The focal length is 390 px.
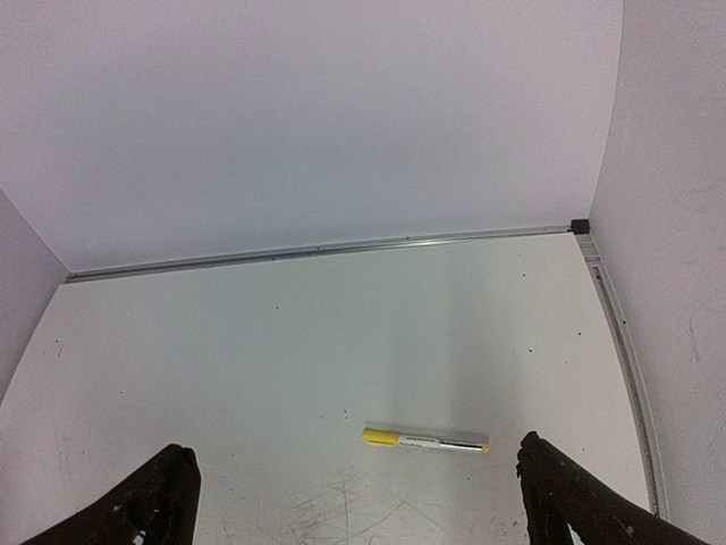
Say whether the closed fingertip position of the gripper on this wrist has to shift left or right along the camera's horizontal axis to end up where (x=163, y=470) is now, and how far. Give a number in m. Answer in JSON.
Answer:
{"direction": "left", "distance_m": 0.047}

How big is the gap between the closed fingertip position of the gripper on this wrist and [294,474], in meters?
0.368

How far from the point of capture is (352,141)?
0.515m

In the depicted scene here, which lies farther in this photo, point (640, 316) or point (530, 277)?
point (530, 277)

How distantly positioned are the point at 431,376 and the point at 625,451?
0.830 ft

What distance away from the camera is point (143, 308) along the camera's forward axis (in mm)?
647

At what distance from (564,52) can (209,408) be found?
0.650 metres

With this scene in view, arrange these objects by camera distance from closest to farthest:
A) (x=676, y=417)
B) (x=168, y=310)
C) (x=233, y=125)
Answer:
(x=676, y=417)
(x=233, y=125)
(x=168, y=310)

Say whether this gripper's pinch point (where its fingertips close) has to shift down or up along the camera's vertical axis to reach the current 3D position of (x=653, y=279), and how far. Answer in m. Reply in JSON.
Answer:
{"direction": "up", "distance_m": 0.043}

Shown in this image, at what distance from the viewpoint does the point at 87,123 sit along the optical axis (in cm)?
50.2

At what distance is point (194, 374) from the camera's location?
52.8cm

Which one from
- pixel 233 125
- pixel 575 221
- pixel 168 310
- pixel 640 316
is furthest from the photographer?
pixel 168 310

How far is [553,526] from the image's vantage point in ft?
0.248

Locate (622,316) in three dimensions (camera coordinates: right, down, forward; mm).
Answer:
(365, 59, 447)

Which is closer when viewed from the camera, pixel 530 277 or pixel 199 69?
pixel 199 69

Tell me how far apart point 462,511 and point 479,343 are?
207mm

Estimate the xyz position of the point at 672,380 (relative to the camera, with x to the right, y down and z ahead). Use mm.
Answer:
(350, 118, 321)

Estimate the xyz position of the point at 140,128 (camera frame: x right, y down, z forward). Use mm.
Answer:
(-331, -223, 514)

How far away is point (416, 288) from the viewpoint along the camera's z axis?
54.8cm

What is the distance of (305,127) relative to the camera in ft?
1.653

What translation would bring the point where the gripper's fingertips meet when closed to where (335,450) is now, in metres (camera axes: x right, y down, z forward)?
(-0.025, 0.152, 0.324)

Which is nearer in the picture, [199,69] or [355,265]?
[199,69]

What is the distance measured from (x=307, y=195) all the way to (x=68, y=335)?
0.572m

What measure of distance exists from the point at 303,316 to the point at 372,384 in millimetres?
152

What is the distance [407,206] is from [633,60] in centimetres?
39.0

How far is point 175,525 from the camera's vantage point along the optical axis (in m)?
0.079

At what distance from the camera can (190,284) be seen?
65.9 centimetres
